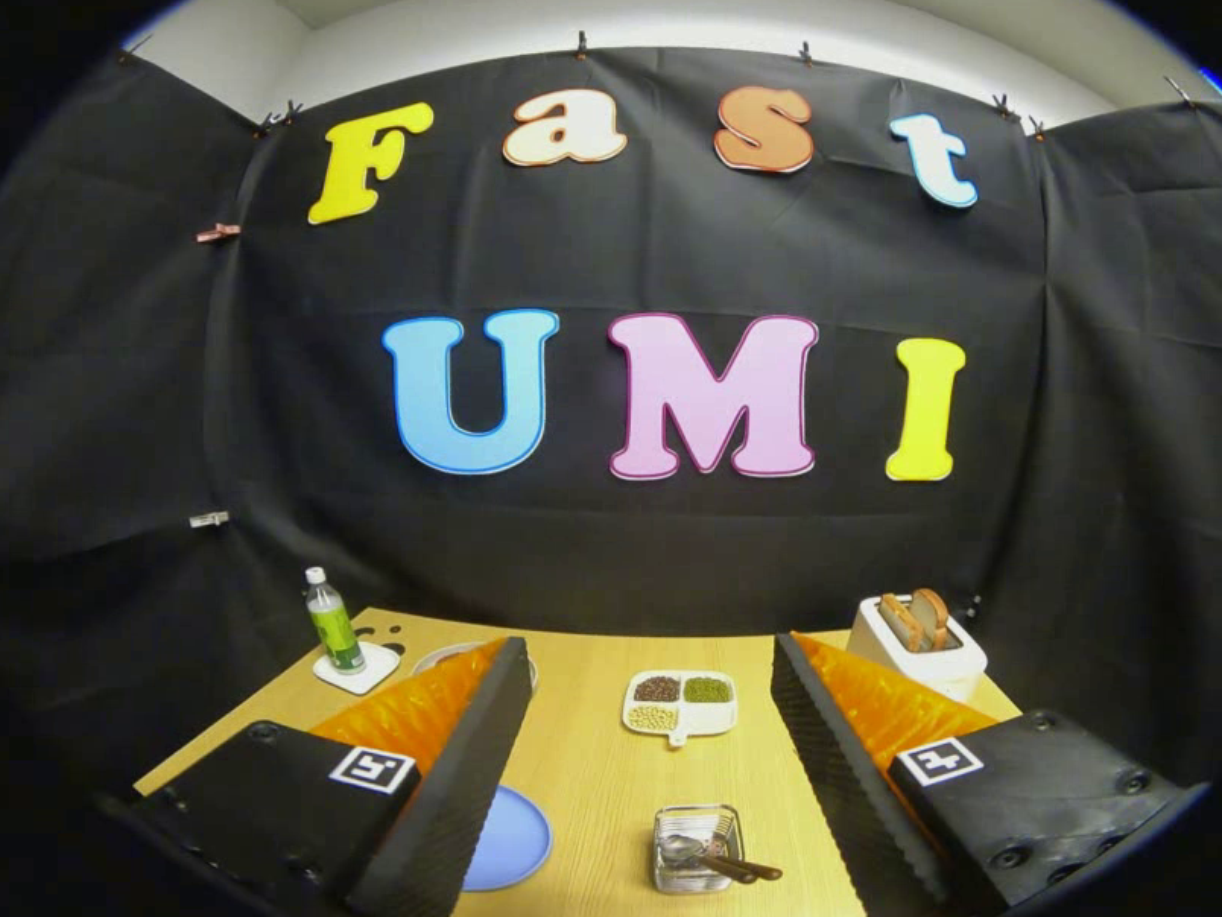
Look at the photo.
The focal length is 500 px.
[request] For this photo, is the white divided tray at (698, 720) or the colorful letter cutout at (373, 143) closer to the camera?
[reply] white divided tray
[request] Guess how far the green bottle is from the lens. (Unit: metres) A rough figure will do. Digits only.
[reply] 0.60
